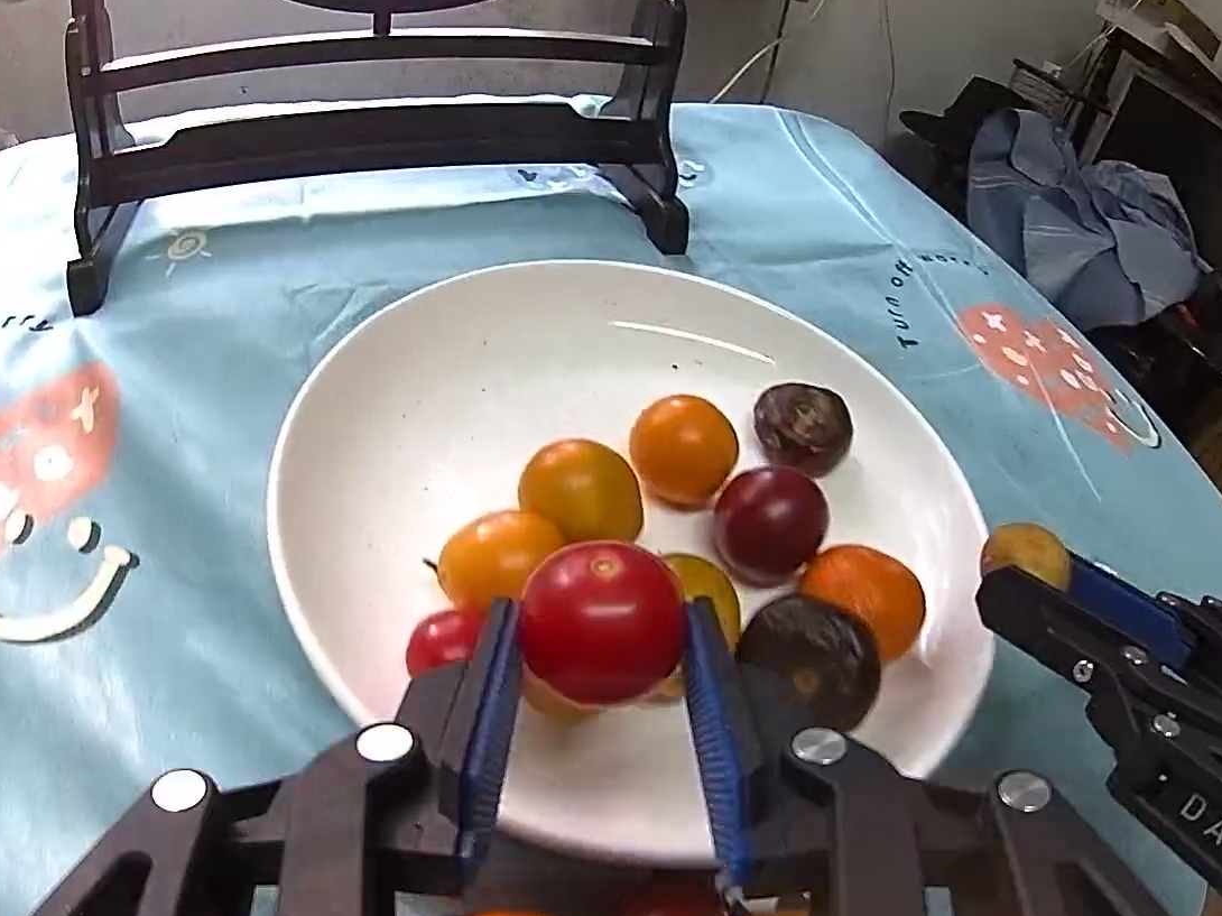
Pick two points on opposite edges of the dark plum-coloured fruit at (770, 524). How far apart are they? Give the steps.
True size ≈ 3.8 cm
Endpoints: (726, 485), (809, 560)
Size in the image = √((809 - 726)² + (560 - 485)²) = 112 px
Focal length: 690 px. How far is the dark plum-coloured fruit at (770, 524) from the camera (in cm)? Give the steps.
Depth = focal length · true size / size in the image = 690 · 3.8 / 112 = 23.4 cm
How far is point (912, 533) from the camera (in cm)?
25.7
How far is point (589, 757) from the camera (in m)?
0.180
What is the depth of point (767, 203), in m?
0.467
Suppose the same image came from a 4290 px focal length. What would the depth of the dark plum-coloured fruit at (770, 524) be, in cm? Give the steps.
Depth = focal length · true size / size in the image = 4290 · 3.8 / 112 = 145.6 cm
